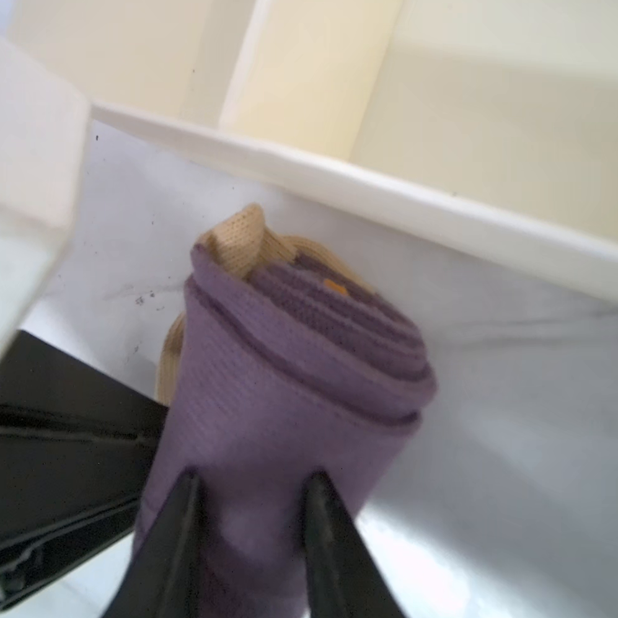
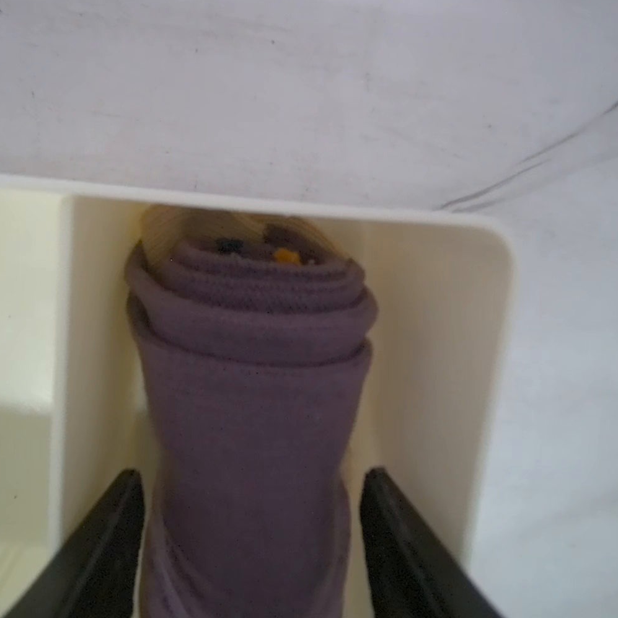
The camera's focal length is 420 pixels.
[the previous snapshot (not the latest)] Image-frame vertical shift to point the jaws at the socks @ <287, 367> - up
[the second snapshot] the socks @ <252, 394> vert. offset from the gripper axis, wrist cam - 3.3 cm up
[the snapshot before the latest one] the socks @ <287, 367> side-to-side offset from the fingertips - 0.9 cm right
